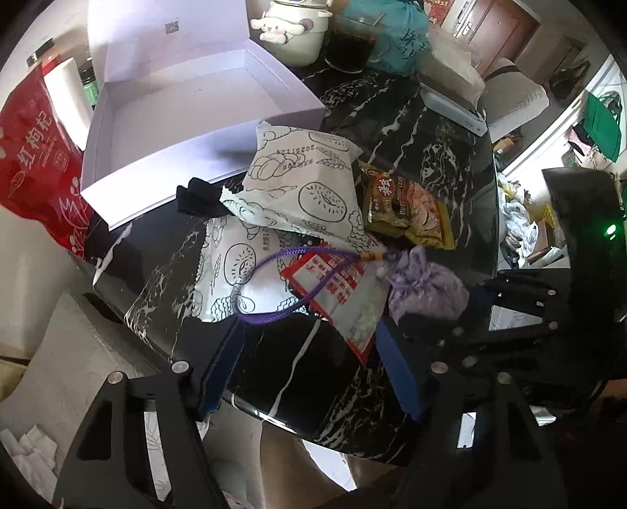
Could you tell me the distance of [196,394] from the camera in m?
0.063

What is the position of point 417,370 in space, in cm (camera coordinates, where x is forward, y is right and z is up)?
(7.3, 3.8, -3.9)

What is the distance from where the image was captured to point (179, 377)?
68mm

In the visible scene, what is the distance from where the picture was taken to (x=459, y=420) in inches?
1.84

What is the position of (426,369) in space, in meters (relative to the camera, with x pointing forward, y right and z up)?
(0.072, 0.041, -0.039)

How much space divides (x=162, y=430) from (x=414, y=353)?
90mm

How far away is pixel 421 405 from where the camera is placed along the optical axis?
0.058 metres

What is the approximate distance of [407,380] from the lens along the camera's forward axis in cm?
7.3

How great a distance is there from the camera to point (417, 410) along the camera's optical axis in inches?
2.33

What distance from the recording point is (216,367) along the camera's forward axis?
77mm

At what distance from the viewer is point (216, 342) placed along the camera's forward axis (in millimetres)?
87

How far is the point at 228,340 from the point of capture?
0.301 ft

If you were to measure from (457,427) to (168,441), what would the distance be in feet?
0.255

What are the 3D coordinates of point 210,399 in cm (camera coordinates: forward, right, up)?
(6.6, -3.3, -4.6)
